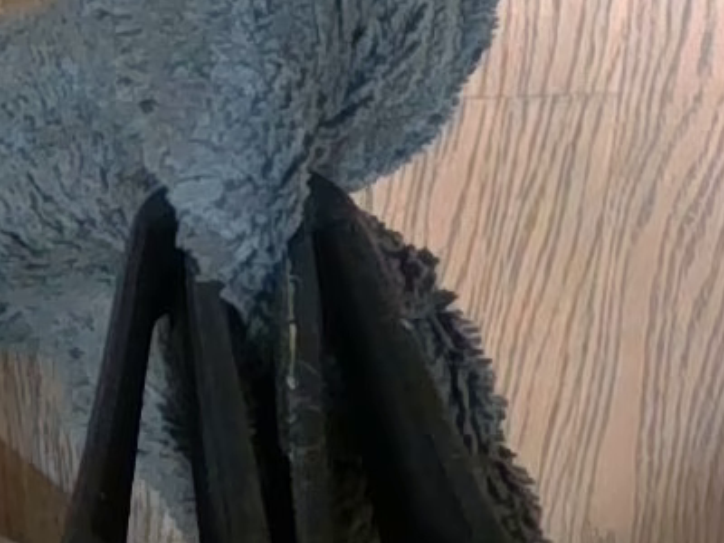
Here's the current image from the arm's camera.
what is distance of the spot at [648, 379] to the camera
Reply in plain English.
Seen from the camera, the spot at [648, 379] lies at a depth of 0.556 meters.
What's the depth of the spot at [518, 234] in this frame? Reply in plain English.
The range from the camera to the spot at [518, 234] is 0.514 meters.
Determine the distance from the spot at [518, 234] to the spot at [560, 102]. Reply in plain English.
The vector from the spot at [518, 234] to the spot at [560, 102] has a length of 0.059 meters.
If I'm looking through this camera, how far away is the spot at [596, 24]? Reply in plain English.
In this image, the depth of the spot at [596, 24] is roughly 0.477 meters.
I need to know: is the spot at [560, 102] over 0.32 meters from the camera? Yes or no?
yes
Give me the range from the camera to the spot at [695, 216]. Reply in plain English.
The distance from the camera to the spot at [695, 216] is 0.522 meters.
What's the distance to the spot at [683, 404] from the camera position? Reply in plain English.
Relative to the camera, the spot at [683, 404] sits at a depth of 0.564 meters.
